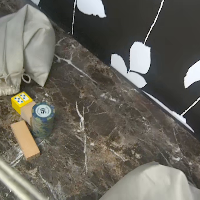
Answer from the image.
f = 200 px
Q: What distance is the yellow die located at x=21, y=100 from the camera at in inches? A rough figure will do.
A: 17 in
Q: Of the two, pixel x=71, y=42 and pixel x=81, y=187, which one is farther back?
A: pixel x=71, y=42
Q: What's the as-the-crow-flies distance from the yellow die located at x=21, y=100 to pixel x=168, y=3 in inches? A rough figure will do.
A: 15 in
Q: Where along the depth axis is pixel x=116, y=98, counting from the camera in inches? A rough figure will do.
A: 21 in
